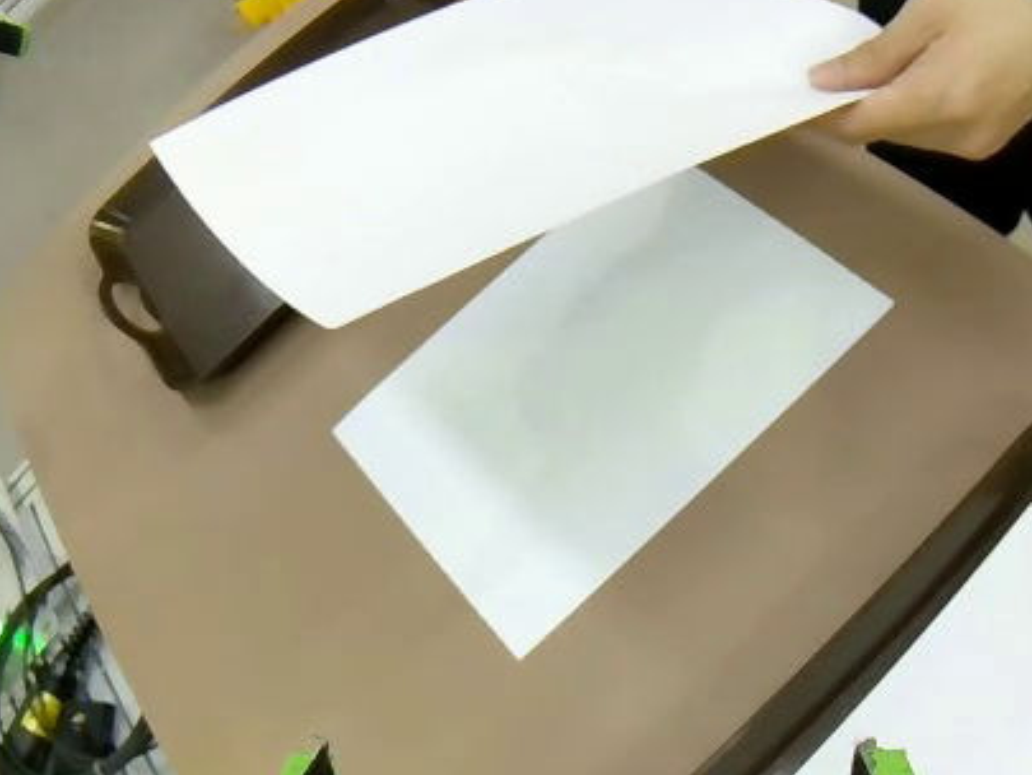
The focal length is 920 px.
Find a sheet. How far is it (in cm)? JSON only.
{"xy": [566, 414], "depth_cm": 54.0}
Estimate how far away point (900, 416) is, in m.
0.482
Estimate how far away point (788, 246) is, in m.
0.543
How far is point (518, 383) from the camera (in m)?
0.558
